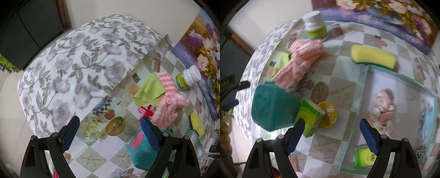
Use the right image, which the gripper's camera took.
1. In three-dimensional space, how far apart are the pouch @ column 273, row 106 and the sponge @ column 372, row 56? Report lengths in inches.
7.6
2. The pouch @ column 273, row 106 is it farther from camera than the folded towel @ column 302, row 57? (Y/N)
N
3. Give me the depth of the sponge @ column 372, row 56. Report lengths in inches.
5.4
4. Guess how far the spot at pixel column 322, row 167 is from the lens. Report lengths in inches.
5.8
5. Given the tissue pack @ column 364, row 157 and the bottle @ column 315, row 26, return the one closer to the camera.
tissue pack
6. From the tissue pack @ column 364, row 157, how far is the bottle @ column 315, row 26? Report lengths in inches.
12.7
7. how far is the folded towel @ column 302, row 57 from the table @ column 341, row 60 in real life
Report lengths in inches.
3.8
